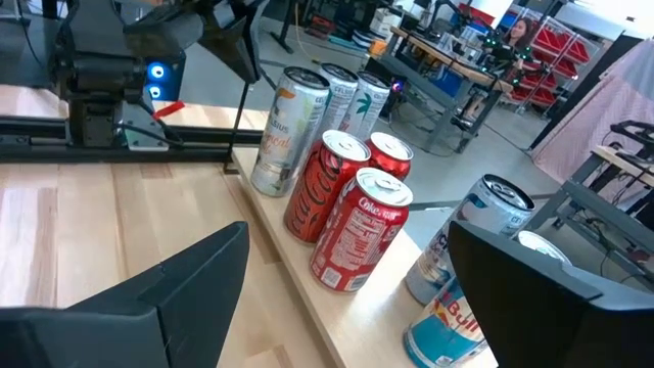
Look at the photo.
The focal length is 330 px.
> fingertips—the white can at pixel column 373, row 90 distance? Give it in centimeters.
About 38.2 centimetres.
> Along the hand's own axes, what displacement gets it to the blue can at pixel column 444, row 335? Give it in centimeters.
9.2 centimetres right, 16.9 centimetres down, 12.4 centimetres forward.
